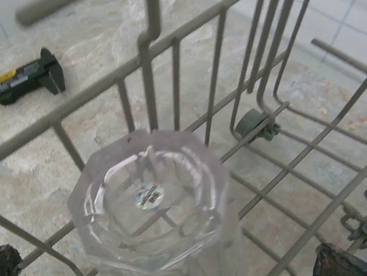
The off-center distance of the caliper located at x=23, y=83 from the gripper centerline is 150 mm to the left.
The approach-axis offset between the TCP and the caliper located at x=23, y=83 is 251 mm.
